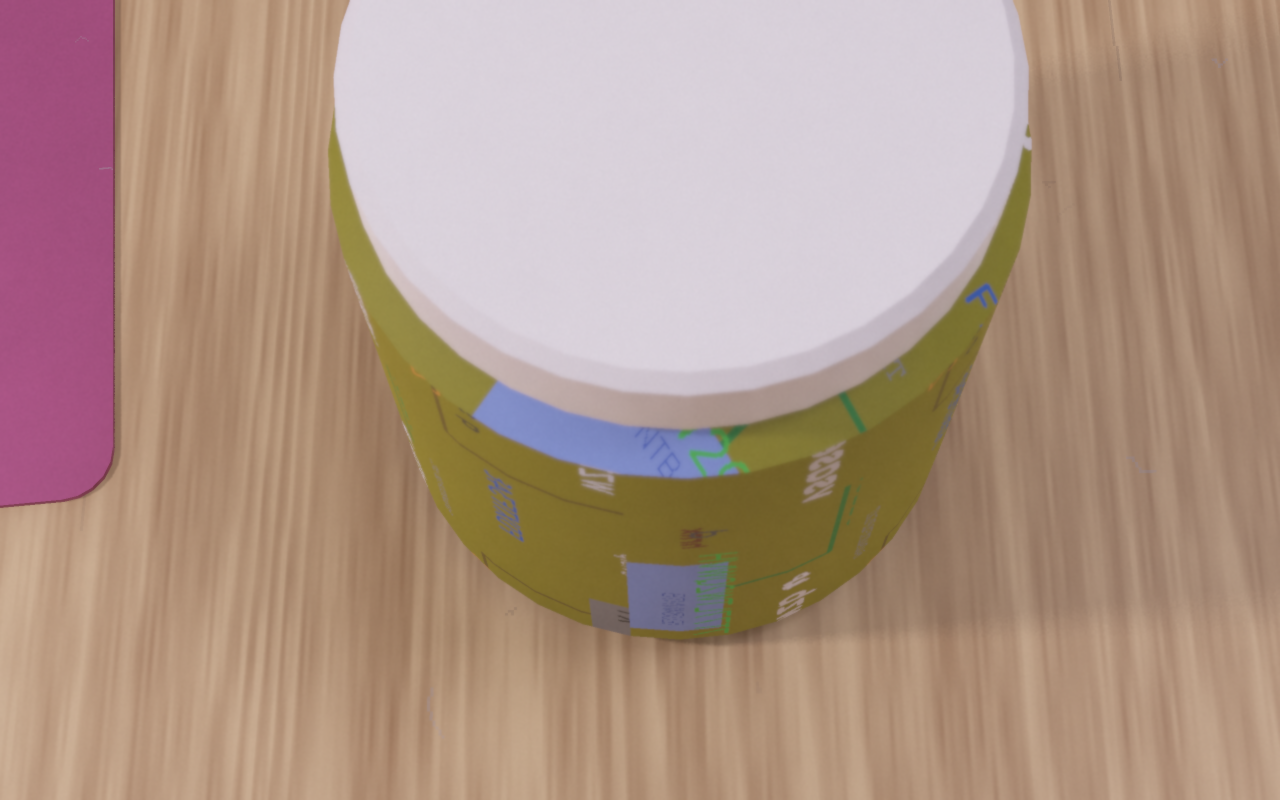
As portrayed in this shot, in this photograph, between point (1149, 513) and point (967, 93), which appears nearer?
point (967, 93)

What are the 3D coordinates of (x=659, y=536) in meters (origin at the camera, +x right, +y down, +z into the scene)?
(0.003, 0.018, 0.253)

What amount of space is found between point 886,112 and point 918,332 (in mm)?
26

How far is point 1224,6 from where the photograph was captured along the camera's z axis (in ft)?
1.152

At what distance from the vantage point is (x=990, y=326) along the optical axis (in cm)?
32.9

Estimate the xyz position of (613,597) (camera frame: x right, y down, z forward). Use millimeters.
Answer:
(-4, 29, 285)

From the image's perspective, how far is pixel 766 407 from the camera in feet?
0.726

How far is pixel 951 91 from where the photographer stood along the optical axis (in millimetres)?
226

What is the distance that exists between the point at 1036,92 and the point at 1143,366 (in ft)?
0.179

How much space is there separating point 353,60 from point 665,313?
0.049m

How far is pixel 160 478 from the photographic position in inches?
12.62

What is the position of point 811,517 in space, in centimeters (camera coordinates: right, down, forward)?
(2.3, 1.6, 25.7)

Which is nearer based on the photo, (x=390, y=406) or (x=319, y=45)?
(x=390, y=406)

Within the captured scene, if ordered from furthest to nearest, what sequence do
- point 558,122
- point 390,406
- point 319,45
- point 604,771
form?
point 319,45 → point 390,406 → point 604,771 → point 558,122

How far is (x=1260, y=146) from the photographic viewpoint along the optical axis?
341 mm

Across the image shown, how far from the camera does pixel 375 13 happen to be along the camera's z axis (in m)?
0.230

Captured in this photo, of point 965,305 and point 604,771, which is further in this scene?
point 604,771

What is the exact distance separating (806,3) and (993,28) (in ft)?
0.073

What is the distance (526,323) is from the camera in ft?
0.707

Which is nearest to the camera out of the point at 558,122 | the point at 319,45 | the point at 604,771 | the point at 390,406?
the point at 558,122

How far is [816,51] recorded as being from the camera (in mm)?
228

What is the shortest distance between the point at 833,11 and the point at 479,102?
0.043m

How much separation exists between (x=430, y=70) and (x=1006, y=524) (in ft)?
0.447
